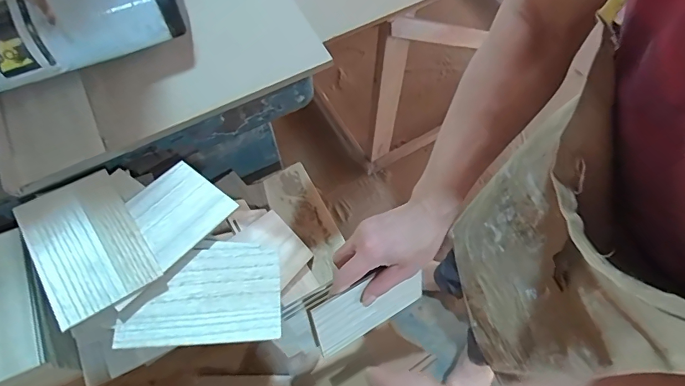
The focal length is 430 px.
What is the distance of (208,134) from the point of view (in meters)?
0.56

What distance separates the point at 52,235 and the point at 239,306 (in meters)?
0.21

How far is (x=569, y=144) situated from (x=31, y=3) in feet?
1.83

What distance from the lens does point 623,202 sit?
334 mm

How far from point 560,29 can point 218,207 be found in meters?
0.39

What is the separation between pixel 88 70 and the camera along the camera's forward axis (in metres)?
0.53

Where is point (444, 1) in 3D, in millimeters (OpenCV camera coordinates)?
(193, -360, 812)

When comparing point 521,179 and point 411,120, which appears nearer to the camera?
point 521,179

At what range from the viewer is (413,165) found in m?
1.45

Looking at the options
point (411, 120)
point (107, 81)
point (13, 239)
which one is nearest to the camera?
point (13, 239)

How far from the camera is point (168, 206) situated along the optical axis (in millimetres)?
485

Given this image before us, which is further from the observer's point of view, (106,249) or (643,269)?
(106,249)

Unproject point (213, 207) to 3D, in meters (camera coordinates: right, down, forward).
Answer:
(-0.145, 0.017, 0.485)

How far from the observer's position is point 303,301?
523 millimetres

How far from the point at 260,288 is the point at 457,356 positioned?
2.997ft

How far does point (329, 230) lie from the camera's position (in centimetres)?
70.9

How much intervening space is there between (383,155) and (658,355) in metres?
1.00

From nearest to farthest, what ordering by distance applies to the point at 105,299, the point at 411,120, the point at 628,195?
the point at 628,195 < the point at 105,299 < the point at 411,120

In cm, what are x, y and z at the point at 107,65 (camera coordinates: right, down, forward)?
(-29.4, -15.9, 53.7)

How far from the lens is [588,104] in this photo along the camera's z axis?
0.912ft

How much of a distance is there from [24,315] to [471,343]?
1011mm

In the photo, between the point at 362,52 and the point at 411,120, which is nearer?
the point at 362,52

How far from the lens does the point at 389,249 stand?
48.1 centimetres
